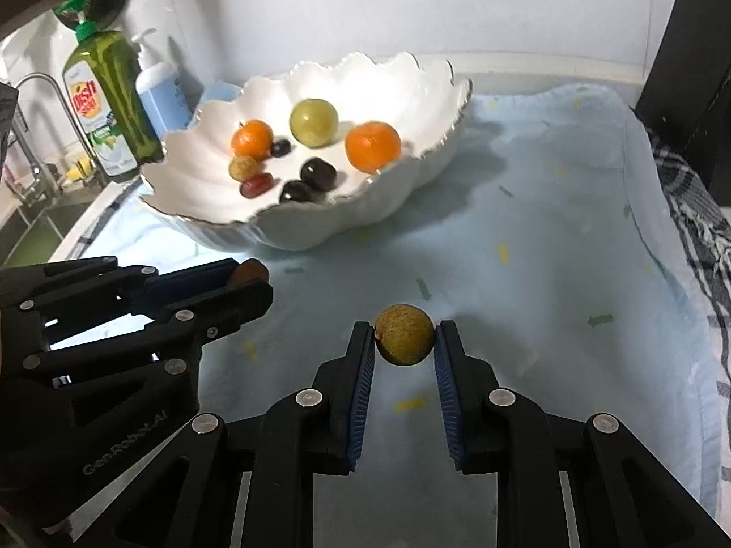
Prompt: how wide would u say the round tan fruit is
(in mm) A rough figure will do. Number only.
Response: 21

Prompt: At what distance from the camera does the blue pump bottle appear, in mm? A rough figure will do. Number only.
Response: 346

